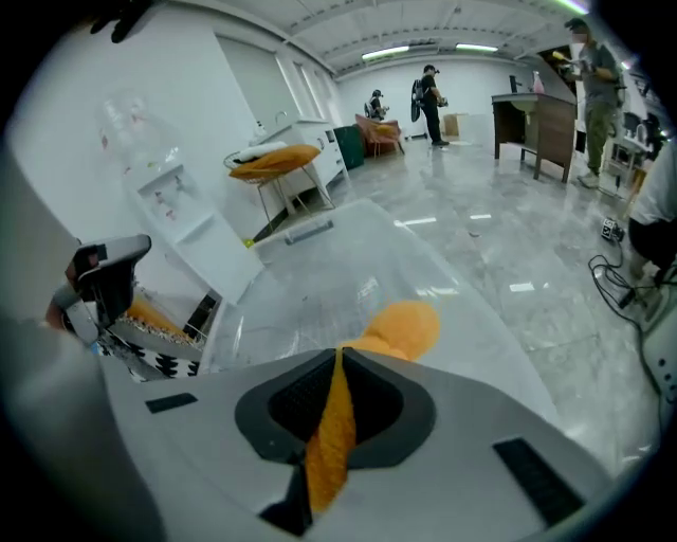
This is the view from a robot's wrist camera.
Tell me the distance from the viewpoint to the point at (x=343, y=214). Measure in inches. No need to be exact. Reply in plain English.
The point at (x=343, y=214) is at a depth of 19 inches.
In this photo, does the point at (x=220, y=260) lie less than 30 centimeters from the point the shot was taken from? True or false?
False.
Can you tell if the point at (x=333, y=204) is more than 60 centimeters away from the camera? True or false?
True.
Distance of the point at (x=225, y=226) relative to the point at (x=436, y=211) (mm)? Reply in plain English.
Going straight from the point at (x=436, y=211) to the point at (x=225, y=226) covers 1158 millimeters.
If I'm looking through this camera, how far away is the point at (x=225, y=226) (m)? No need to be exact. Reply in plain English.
The range from the camera to the point at (x=225, y=226) is 0.71 meters.
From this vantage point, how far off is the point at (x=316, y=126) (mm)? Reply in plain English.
The camera sees the point at (x=316, y=126) at a depth of 1233 millimeters.
